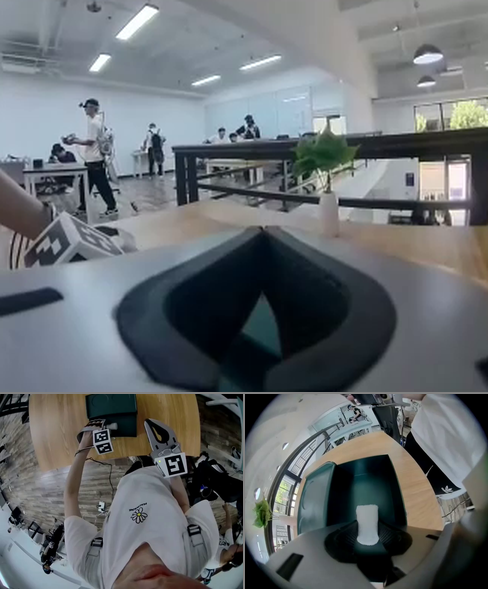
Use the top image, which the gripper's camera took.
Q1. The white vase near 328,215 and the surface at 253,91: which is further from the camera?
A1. I'd go with the surface at 253,91.

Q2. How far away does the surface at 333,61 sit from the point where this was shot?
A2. Roughly 308.2 cm.

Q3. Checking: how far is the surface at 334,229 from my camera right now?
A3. It's roughly 60.1 cm from the lens.

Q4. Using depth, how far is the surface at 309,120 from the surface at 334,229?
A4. About 522.7 cm.

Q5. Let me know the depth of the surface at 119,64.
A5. Looks like 498.4 cm.

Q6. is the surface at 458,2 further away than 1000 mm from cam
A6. yes

